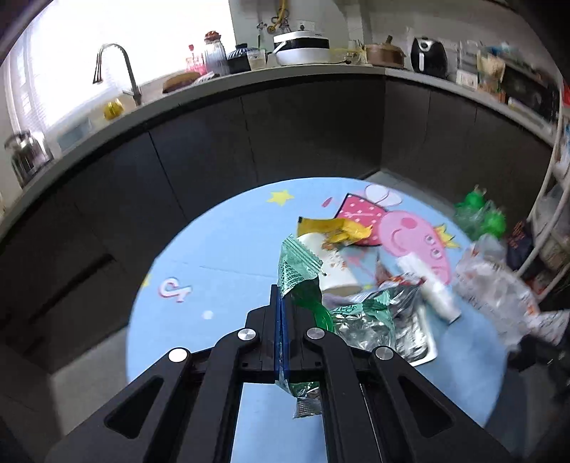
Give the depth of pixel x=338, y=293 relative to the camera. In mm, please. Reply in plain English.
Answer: Pixel x=338, y=293 appears at a camera distance of 221 mm.
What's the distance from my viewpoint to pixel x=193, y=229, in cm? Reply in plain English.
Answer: The camera is separated from pixel x=193, y=229 by 38 cm.
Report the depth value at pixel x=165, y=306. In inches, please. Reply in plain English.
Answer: From the lens, pixel x=165, y=306 is about 11 in away.
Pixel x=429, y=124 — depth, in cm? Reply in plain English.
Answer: The camera is separated from pixel x=429, y=124 by 97 cm.
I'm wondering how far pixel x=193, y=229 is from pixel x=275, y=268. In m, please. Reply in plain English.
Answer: As the crow flies, pixel x=275, y=268 to pixel x=193, y=229 is 0.18 m.
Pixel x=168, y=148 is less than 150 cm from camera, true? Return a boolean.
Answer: true
